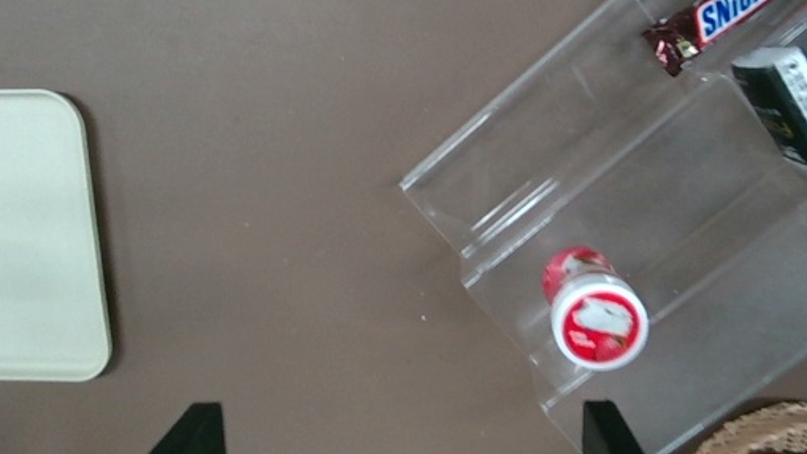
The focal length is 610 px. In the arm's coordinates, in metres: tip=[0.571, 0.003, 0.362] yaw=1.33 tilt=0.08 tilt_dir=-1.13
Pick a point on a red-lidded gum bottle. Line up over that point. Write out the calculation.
Red-lidded gum bottle: pixel (596, 315)
Going straight down, the gripper lands at: (461, 182)
Error right in the picture ~ 0.084 m
Error up in the picture ~ -0.052 m
Picture right, in the arm's axes = (cos(yaw), sin(yaw)) = (cos(1.33), sin(1.33)) = (0.238, 0.971)
Picture up, in the arm's axes = (-sin(yaw), cos(yaw)) = (-0.971, 0.238)
Move = error right * picture right + error up * picture up = 0.084 * (0.238, 0.971) + (-0.052) * (-0.971, 0.238) = (0.070, 0.069) m
Target = tip + move = (0.571, 0.003) + (0.070, 0.069) = (0.641, 0.072) m
Length of the move = sqrt(0.070**2 + 0.069**2) = 0.098 m
Lined up before moving (within 0.02 m)? 0.098 >= 0.02, so no
